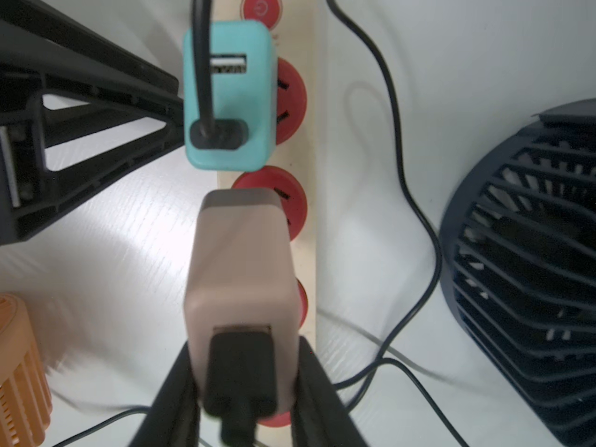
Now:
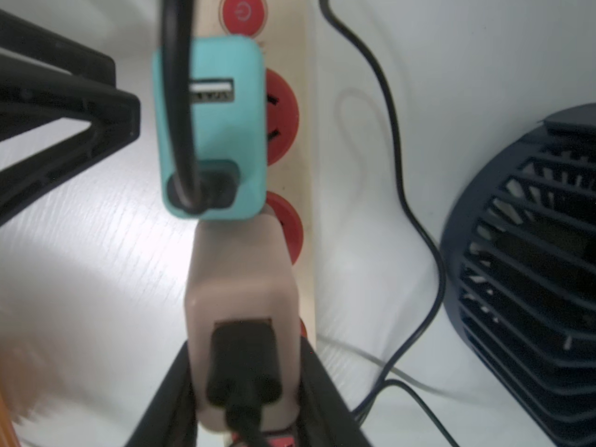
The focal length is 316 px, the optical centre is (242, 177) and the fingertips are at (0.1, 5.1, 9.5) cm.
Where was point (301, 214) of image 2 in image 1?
[306, 189]
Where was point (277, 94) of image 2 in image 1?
[287, 80]
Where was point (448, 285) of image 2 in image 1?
[445, 267]
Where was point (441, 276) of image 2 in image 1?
[438, 259]
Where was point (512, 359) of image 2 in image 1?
[505, 338]
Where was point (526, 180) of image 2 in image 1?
[521, 168]
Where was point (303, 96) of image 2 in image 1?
[311, 83]
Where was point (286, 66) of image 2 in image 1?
[296, 56]
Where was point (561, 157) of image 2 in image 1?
[554, 146]
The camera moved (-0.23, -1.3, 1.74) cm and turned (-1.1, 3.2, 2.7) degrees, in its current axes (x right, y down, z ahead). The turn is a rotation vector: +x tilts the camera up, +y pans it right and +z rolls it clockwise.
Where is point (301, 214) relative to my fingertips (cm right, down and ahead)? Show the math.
Match in image 1: (306, 189)
Lens distortion: small
With the camera's turn undone = (306, 189) rotated by (1.1, -3.2, -2.7) degrees = (288, 180)
Shift in y = 180 − 214 = -34 px
Pixels from centre = 180 − 177 = 3 px
Depth = (focal length × move down − pixels from centre × move ahead) ÷ shift = (316 × (-1.3) − 3 × 1.74) ÷ (-34) = (-410.8 − 5.22) ÷ (-34) = -416.02 ÷ (-34) = 12.2 cm
Right of the camera = (x − centre x) × depth ÷ focal length = (301 − 242) × 12.2 ÷ 316 = 2.3 cm
Down from the camera = (y − centre y) × depth ÷ focal length = (214 − 177) × 12.2 ÷ 316 = 1.4 cm
From the fingertips = (right, down, depth) − fingertips = (2.3, 1.4, 12.2) − (0.1, 5.1, 9.5) = (2.2, -3.7, 2.7) cm
Between the fingers? no
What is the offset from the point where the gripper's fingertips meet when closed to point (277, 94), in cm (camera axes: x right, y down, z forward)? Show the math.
Match in image 1: (287, 80)
Lens distortion: small, but non-square pixels can throw off triangulation
Depth by eye ≈ 11.4 cm
Right of the camera ≈ 1.3 cm
Down from the camera ≈ -2.8 cm
From the fingertips = (right, down, depth) − fingertips = (1.3, -2.8, 11.4) − (0.1, 5.1, 9.5) = (1.2, -7.9, 1.9) cm
Between the fingers? no
